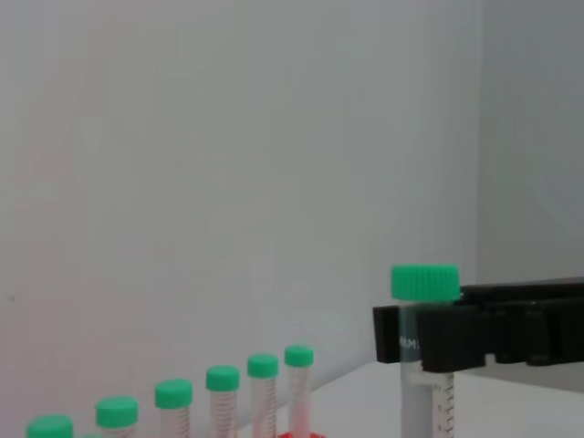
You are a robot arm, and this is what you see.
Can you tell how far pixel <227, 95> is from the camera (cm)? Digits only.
57.1
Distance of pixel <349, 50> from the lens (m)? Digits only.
0.741
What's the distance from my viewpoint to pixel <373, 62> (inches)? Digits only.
31.0
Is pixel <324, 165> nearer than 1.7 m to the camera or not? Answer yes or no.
Yes.
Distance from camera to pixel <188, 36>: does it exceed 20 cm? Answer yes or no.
Yes.
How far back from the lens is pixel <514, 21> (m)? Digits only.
1.013
